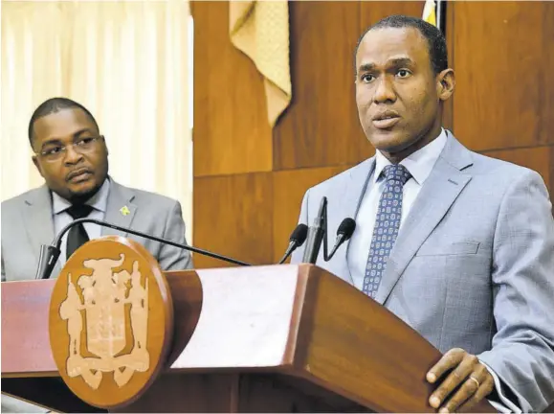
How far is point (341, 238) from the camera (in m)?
3.517
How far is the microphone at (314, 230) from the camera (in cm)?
304.6
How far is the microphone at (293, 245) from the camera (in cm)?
338.6
